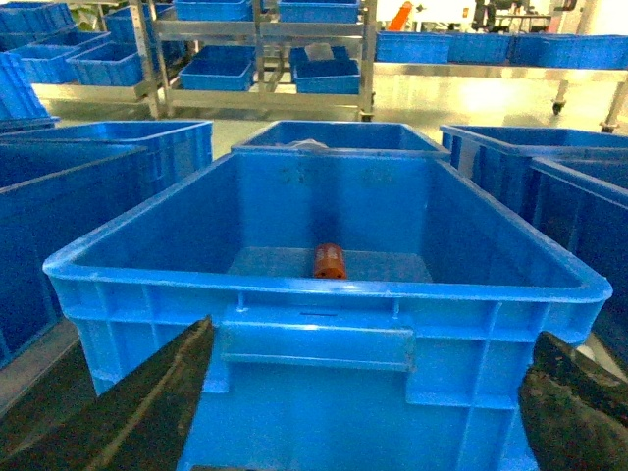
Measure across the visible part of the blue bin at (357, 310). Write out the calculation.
Actual size ≈ 29.4 cm
Edge pixels: (64, 310), (599, 310)
Size in pixels = 599 - 64 = 535 px
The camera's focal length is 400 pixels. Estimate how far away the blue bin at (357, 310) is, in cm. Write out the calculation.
Distance from the camera = focal length * actual size / size in pixels = 400 * 29.4 / 535 = 22.0 cm
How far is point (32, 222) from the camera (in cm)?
39.9
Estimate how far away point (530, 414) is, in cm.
9.3
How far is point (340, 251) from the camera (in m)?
0.55
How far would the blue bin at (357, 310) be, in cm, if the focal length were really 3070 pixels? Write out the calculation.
Distance from the camera = focal length * actual size / size in pixels = 3070 * 29.4 / 535 = 168.7 cm
